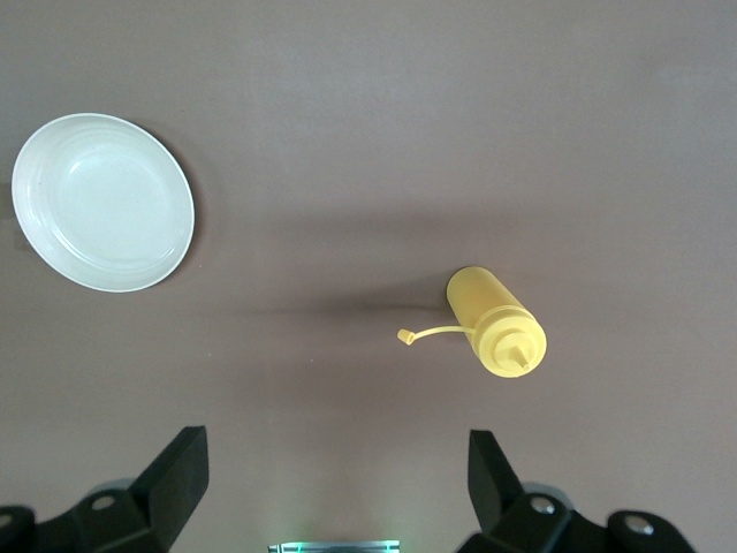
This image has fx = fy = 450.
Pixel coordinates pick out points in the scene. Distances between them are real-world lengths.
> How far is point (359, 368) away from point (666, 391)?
~41.9 cm
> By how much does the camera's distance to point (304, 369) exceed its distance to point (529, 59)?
~10.4 cm
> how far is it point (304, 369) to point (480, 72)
~41.2 cm
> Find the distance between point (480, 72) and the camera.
~48.0 cm
